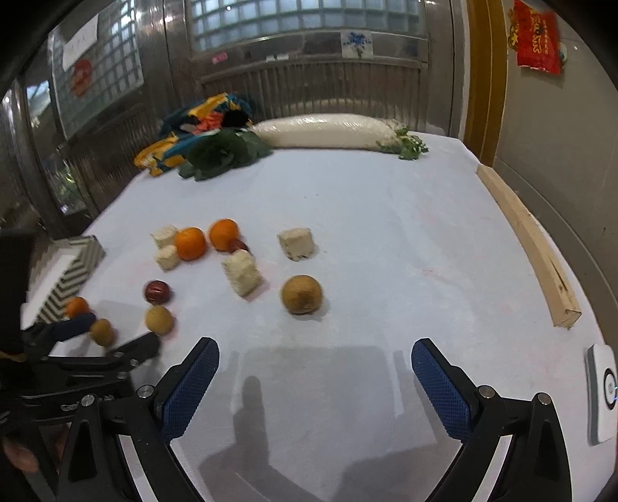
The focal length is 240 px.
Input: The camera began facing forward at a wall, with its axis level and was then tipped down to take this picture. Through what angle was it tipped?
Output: 42 deg
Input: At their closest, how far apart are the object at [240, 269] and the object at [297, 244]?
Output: 3 centimeters
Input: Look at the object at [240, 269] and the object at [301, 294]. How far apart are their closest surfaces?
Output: 3 centimeters
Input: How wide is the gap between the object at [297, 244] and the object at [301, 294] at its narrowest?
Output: 4 centimeters
